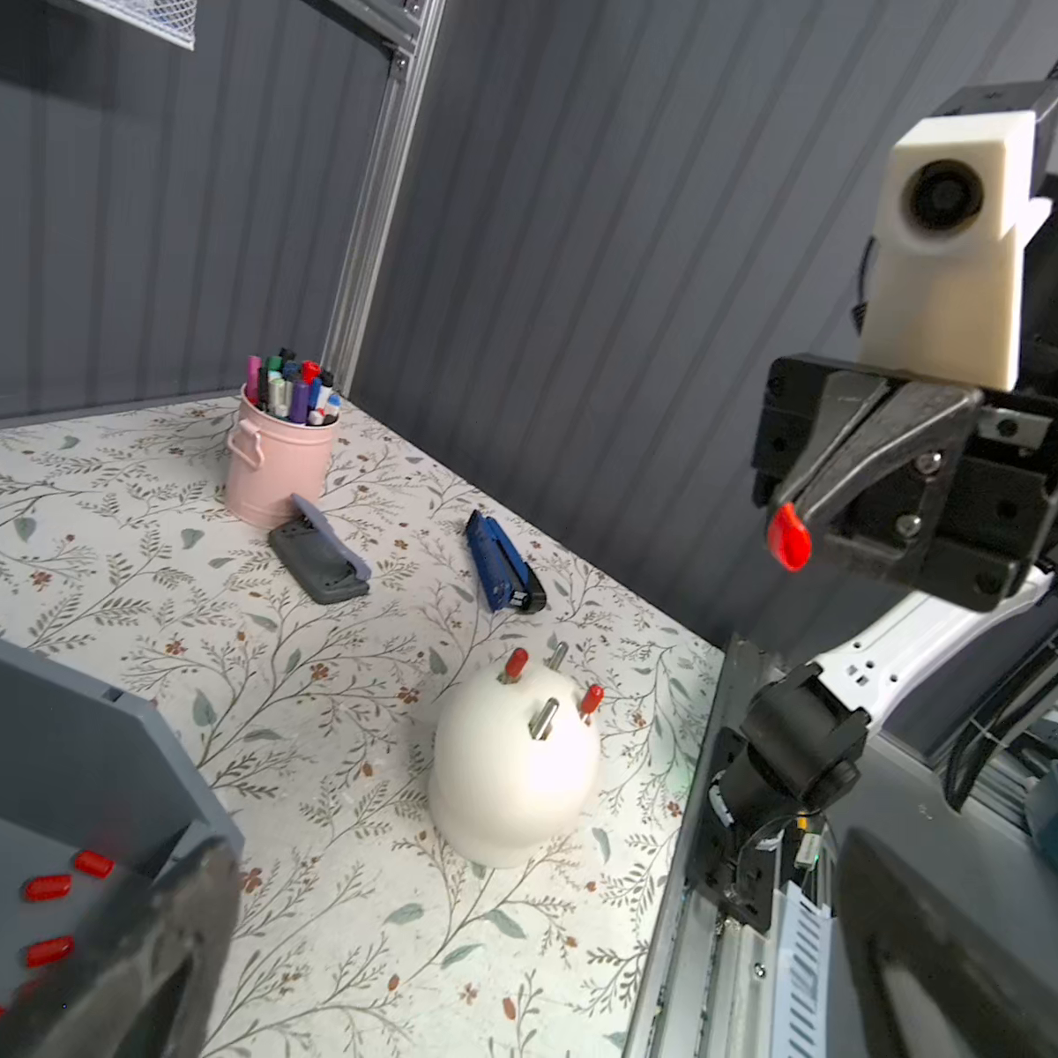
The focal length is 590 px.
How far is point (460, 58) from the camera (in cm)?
77.5
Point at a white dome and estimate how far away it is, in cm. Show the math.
Location: (514, 778)
Edge pixels: (433, 749), (599, 769)
Span in the image = √((599 - 433)² + (769 - 749)²) = 167 px
Real span ≈ 11.3 cm
Distance from the camera = focal length × real span / span in the image = 590 × 11.3 / 167 = 39.9 cm
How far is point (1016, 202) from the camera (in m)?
0.168
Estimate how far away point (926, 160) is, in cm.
17.5
